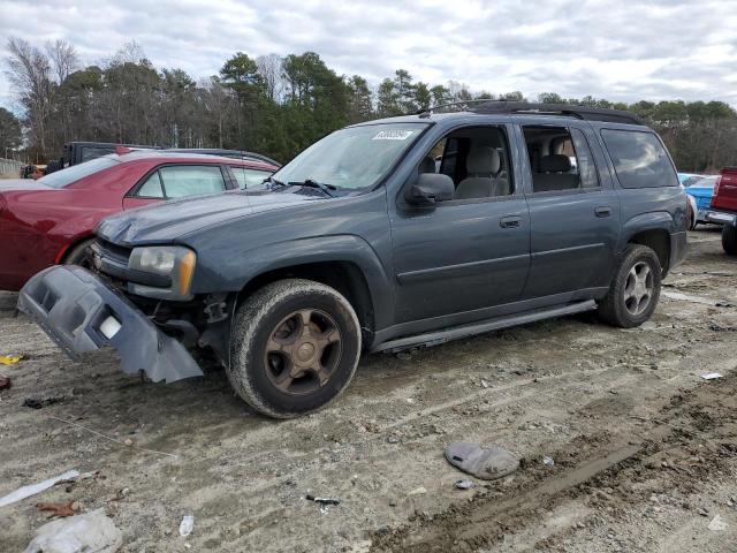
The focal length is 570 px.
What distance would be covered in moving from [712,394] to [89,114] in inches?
2918

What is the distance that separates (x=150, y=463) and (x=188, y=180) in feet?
12.7

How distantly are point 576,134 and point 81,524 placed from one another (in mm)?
4508

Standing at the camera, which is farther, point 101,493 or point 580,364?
point 580,364

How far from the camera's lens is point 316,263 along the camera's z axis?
344cm

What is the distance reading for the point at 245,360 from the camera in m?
3.14

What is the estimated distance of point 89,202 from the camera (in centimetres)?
543

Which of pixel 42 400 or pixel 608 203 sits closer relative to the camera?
pixel 42 400

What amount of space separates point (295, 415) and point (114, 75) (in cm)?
7745

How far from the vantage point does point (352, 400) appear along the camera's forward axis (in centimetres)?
372

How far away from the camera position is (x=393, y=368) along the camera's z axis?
4.34 meters

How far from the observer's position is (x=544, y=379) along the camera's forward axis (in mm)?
4156

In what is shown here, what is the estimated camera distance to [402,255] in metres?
3.66

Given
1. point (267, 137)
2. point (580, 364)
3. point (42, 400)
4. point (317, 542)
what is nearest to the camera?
point (317, 542)

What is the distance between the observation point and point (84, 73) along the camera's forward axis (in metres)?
70.7

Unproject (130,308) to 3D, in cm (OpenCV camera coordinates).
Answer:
(-130, 17, 309)

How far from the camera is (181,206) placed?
374 centimetres

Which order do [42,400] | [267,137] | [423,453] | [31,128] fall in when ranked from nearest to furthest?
[423,453] → [42,400] → [267,137] → [31,128]

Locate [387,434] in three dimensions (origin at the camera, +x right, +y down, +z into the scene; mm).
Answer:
(109, 912, 3262)

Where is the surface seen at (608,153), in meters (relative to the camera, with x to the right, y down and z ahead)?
(2.13, -1.09, 5.01)

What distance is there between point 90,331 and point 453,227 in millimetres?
2314

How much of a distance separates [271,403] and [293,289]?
671 millimetres

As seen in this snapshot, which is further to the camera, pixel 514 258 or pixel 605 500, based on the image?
pixel 514 258
